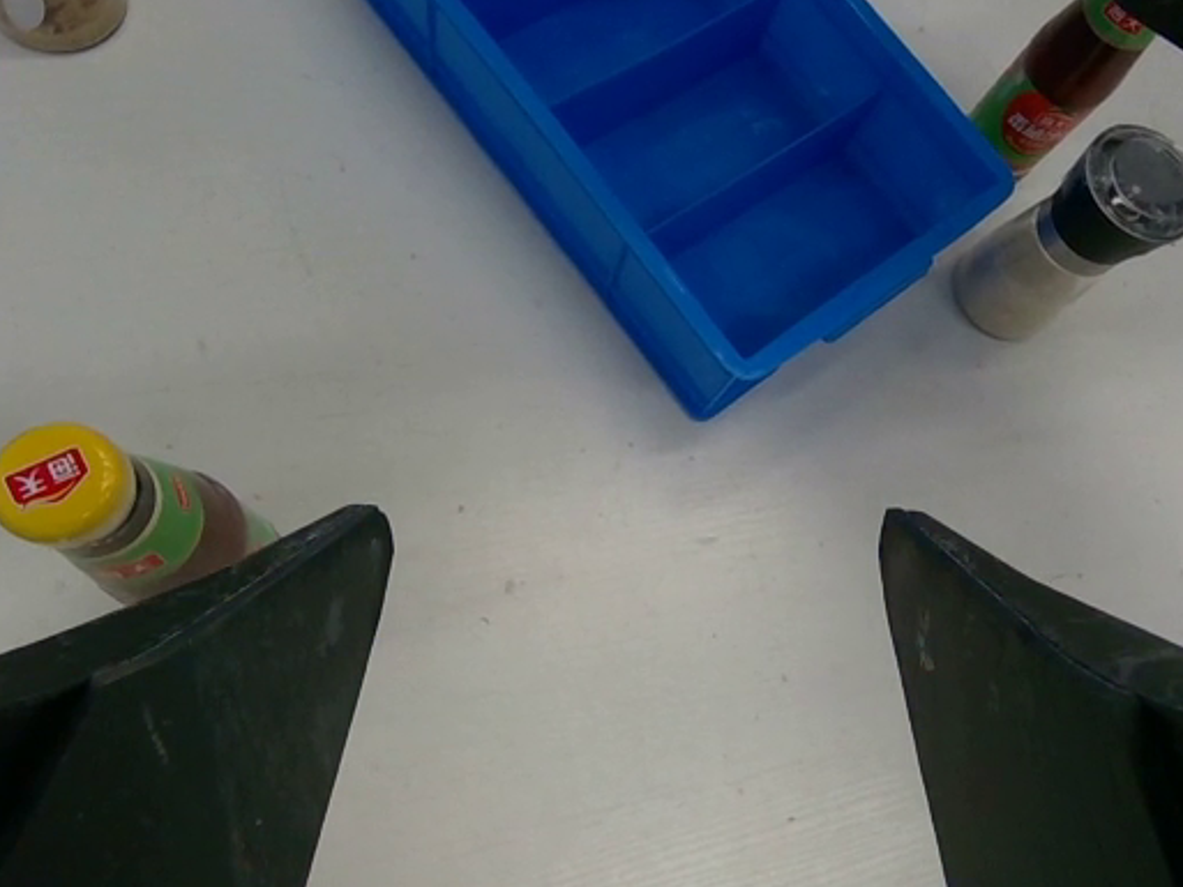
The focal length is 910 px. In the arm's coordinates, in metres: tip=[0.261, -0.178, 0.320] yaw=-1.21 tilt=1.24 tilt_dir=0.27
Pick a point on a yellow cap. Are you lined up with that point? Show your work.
Yellow cap: pixel (63, 484)
Going straight down, the gripper lands at: (498, 673)
Error right in the picture ~ -0.130 m
Error up in the picture ~ 0.031 m
Picture right, in the arm's axes = (cos(yaw), sin(yaw)) = (cos(-1.21), sin(-1.21)) = (0.353, -0.936)
Picture up, in the arm's axes = (-sin(yaw), cos(yaw)) = (0.936, 0.353)
Move = error right * picture right + error up * picture up = -0.130 * (0.353, -0.936) + 0.031 * (0.936, 0.353) = (-0.017, 0.133) m
Target = tip + move = (0.261, -0.178) + (-0.017, 0.133) = (0.244, -0.045) m
Length of the move = sqrt((-0.017)**2 + 0.133**2) = 0.134 m
Lined up (within 0.02 m)? 0.134 >= 0.02, so no
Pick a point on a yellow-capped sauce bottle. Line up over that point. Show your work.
Yellow-capped sauce bottle: pixel (151, 526)
Going straight down, the gripper lands at: (498, 673)
Error right in the picture ~ -0.117 m
Error up in the picture ~ 0.028 m
Picture right, in the arm's axes = (cos(yaw), sin(yaw)) = (cos(-1.21), sin(-1.21)) = (0.353, -0.936)
Picture up, in the arm's axes = (-sin(yaw), cos(yaw)) = (0.936, 0.353)
Move = error right * picture right + error up * picture up = -0.117 * (0.353, -0.936) + 0.028 * (0.936, 0.353) = (-0.015, 0.119) m
Target = tip + move = (0.261, -0.178) + (-0.015, 0.119) = (0.246, -0.059) m
Length of the move = sqrt((-0.015)**2 + 0.119**2) = 0.120 m
Already lined up (within 0.02 m)? 0.120 >= 0.02, so no
